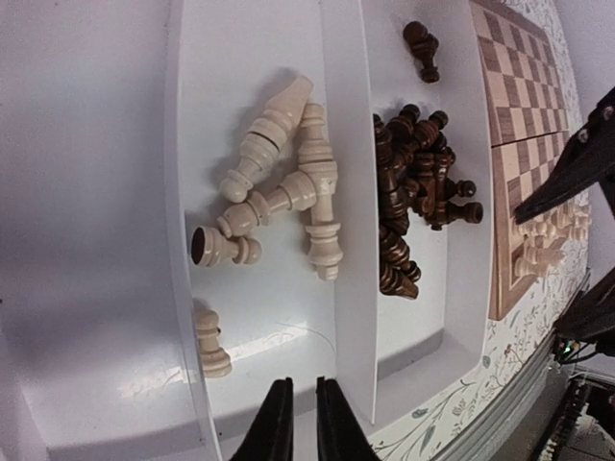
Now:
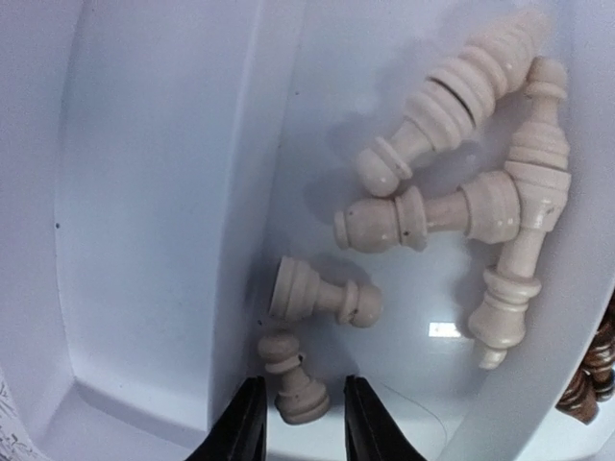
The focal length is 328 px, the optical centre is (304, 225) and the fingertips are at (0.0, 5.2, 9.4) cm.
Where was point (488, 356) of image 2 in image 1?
[328, 272]
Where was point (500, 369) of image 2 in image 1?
[339, 278]
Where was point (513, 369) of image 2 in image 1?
[347, 276]
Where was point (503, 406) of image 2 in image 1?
[354, 302]
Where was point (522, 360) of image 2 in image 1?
[349, 269]
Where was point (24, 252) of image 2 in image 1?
out of view
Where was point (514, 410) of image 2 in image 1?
[361, 300]
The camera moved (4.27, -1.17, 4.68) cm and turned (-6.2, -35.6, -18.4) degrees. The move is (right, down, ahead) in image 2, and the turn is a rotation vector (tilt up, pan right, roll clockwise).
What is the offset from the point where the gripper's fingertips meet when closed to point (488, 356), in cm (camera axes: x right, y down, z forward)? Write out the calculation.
Same point in image 1: (328, 272)
Lens distortion: too large to triangulate
Estimated depth ≈ 7.5 cm
Right of the camera ≈ 5.0 cm
Down from the camera ≈ 3.5 cm
Offset = (right, down, depth) - fingertips = (5.0, 3.5, 7.5) - (0.0, 5.2, 9.4) = (5.0, -1.7, -1.9) cm
Would closing now pinch that exact spot? no
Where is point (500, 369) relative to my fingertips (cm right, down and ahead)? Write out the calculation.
Same point in image 1: (339, 278)
Lens distortion: too large to triangulate
Estimated depth ≈ 8.4 cm
Right of the camera ≈ 6.2 cm
Down from the camera ≈ 4.5 cm
Offset = (right, down, depth) - fingertips = (6.2, 4.5, 8.4) - (0.0, 5.2, 9.4) = (6.2, -0.7, -1.0) cm
Would closing now pinch that exact spot? no
